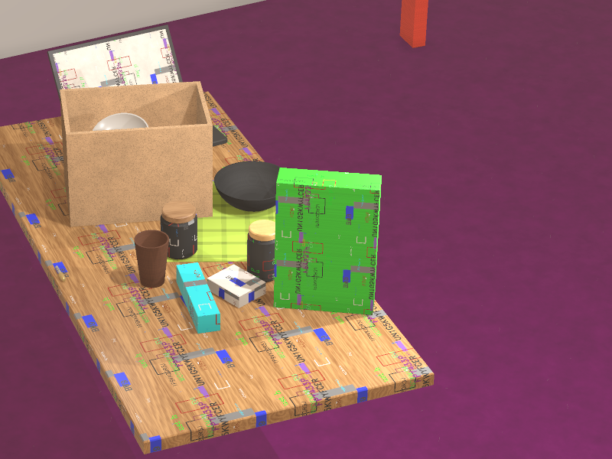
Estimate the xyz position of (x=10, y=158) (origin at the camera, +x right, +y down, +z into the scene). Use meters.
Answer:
(-0.658, -0.157, 4.022)

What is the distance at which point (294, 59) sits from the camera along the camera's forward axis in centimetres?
620.0

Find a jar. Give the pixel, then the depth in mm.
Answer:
(180, 229), 3644 mm

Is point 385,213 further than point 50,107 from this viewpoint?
No

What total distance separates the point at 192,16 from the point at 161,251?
302.6 cm

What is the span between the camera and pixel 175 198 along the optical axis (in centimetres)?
379.4

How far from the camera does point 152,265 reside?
3.566 metres

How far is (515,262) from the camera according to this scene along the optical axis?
5147 mm

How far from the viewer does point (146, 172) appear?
3.749 m

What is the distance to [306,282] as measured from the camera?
3.515m

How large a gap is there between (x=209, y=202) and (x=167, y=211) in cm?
18.0

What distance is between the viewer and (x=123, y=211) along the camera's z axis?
3788mm

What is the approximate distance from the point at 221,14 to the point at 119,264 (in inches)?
115.67

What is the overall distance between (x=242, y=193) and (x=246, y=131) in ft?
6.094

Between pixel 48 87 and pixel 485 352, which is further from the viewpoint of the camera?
pixel 48 87

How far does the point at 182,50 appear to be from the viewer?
6.231 meters

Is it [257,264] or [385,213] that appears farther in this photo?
[385,213]

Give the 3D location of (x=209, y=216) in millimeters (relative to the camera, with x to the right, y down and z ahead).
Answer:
(-204, -27, 3833)
